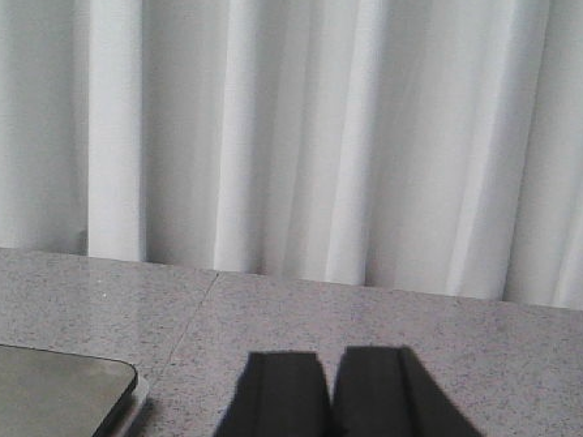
Which of point (271, 423) or point (18, 325) is the shorter distance from the camera?
point (271, 423)

Estimate the camera's range to point (433, 303). In inches, please.
27.7 inches

Find the distance between point (526, 16) and the camera. In inches, please.
24.9 inches

Find the depth of point (208, 206). In inches, please.
29.5 inches

need distance point (271, 423) to point (433, 303)
In inches, please.
25.2 inches

Estimate how far point (526, 16) lies from point (18, 325) in the physical scene. In inches, please.
22.1 inches

